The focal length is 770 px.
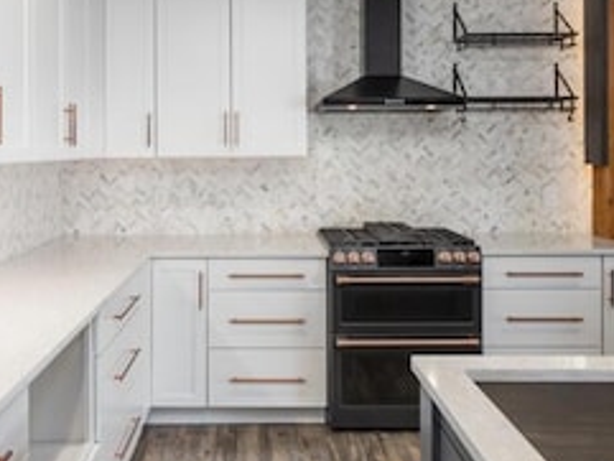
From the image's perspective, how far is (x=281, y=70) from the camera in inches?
152

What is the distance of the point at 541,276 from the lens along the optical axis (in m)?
3.77

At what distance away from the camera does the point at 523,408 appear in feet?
5.34

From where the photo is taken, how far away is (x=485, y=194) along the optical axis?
14.1ft

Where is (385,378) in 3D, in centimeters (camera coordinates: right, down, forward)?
(36, 69, 370)

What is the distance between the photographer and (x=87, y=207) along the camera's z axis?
4.24 meters

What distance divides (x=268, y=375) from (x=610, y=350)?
1.64 meters

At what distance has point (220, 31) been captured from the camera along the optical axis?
3.83m

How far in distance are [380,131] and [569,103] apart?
1022 mm

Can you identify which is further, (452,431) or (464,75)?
(464,75)

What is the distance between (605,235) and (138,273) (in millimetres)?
2418

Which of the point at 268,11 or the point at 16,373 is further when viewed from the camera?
the point at 268,11

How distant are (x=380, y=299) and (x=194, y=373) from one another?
97cm

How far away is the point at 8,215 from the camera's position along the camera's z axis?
10.9 feet

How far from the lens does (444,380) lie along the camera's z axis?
62.3 inches

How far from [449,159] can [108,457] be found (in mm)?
2498

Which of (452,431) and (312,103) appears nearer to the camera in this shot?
(452,431)

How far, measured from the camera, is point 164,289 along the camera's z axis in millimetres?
3700

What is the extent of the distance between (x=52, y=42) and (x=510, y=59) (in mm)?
2543

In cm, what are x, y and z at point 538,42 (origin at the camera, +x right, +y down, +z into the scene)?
(125, -103, 422)

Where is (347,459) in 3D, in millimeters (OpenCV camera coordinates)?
(168, 989, 3435)
